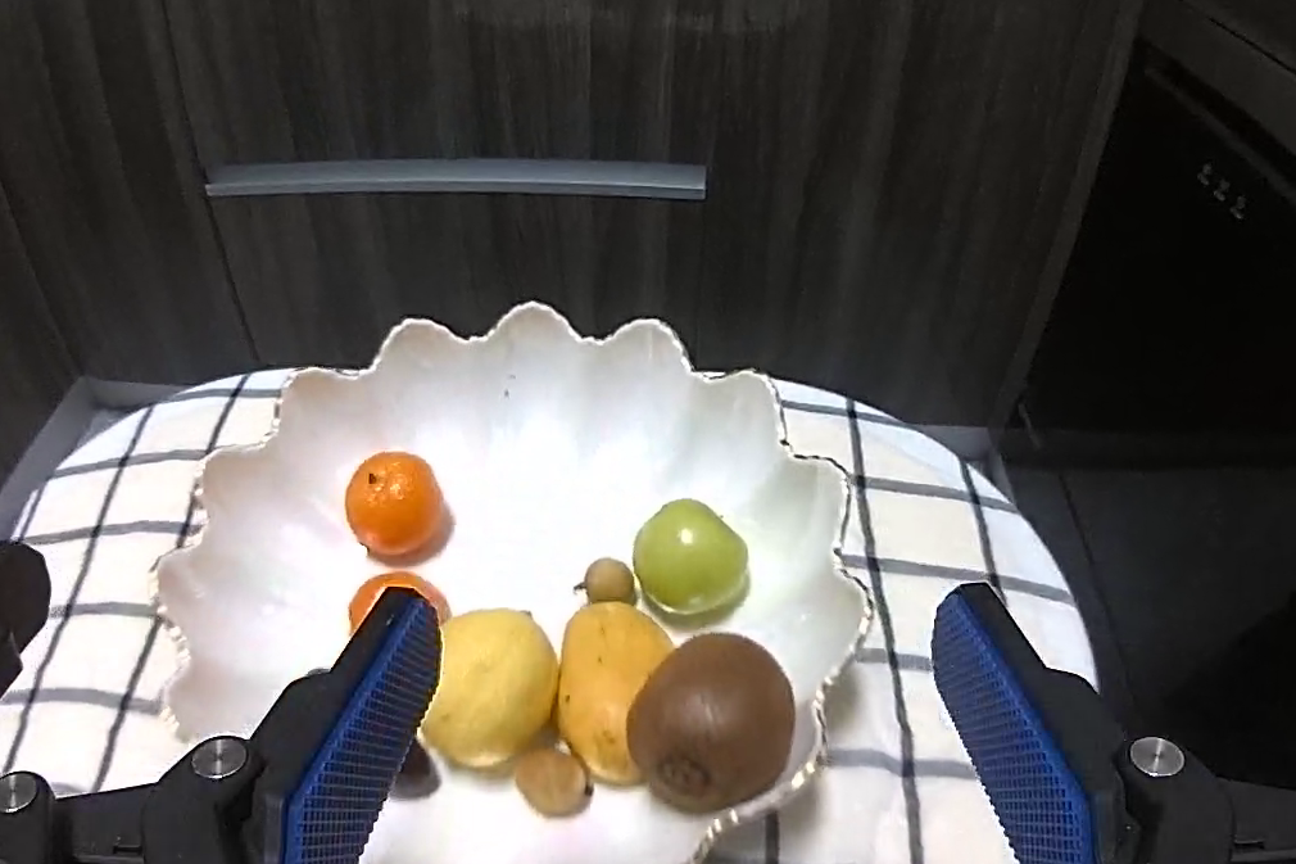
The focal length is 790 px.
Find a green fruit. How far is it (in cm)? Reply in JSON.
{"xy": [687, 553], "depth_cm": 31.3}
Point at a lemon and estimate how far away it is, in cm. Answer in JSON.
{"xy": [486, 684], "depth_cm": 25.3}
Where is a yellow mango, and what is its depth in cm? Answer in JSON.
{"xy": [607, 684], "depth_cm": 27.2}
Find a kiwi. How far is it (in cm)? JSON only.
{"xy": [712, 719], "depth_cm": 22.6}
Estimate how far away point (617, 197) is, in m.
0.80
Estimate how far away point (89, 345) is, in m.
0.95
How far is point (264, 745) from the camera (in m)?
0.07
